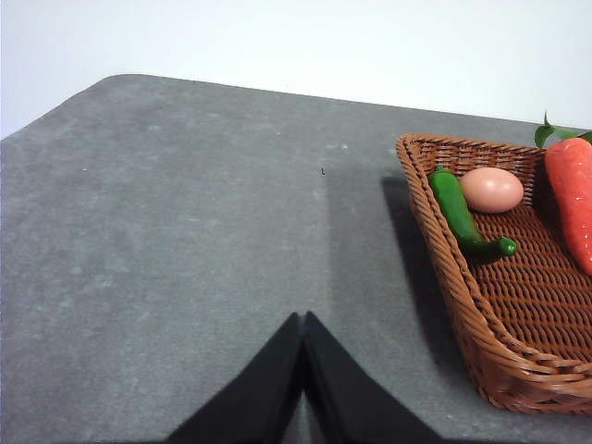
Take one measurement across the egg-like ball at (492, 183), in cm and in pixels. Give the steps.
Real size ≈ 4.3 cm
Edge pixels: (492, 167), (492, 213)
Size in pixels = 213 - 167 = 46 px
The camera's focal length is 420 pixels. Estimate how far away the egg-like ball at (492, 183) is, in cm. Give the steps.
Distance from the camera = focal length · real size / size in pixels = 420 · 4.3 / 46 = 39.3 cm
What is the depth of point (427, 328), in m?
0.289
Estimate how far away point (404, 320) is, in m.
0.294
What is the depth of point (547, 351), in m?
0.271
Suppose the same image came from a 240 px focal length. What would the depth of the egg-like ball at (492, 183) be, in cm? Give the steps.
Distance from the camera = focal length · real size / size in pixels = 240 · 4.3 / 46 = 22.4 cm
